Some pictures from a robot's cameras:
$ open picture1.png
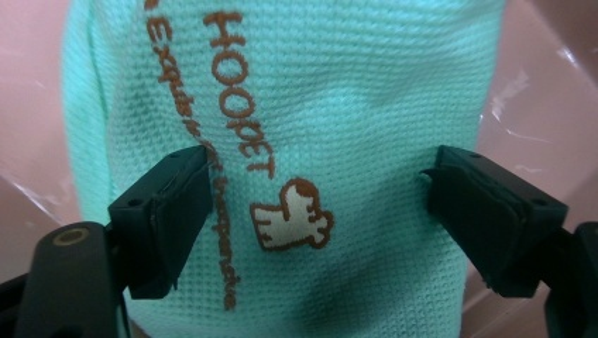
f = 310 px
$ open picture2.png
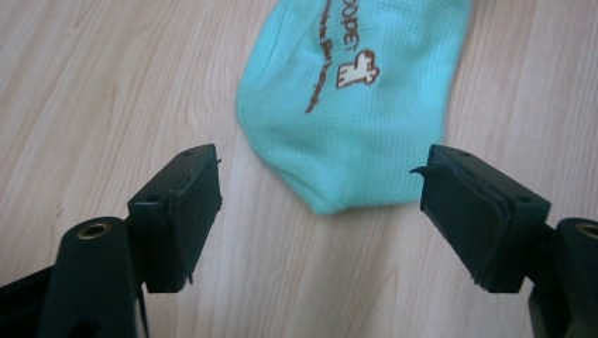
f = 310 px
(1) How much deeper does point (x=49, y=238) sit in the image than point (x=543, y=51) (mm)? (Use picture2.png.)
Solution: 33 millimetres
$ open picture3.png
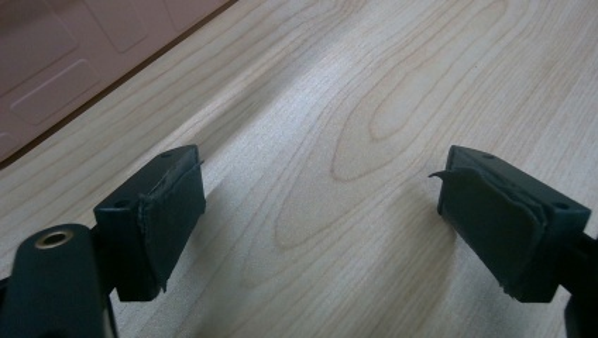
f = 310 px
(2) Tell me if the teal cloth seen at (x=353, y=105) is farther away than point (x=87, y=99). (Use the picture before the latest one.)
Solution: No
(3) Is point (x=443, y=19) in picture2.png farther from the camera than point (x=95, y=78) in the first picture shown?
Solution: Yes
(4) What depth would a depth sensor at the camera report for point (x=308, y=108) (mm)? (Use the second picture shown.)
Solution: 172 millimetres
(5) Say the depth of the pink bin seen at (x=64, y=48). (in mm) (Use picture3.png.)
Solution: 98 millimetres
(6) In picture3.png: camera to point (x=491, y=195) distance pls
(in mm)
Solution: 72 millimetres
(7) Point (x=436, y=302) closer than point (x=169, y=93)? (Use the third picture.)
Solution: Yes
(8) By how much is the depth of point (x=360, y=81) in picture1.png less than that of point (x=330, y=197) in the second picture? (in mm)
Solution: 92 millimetres
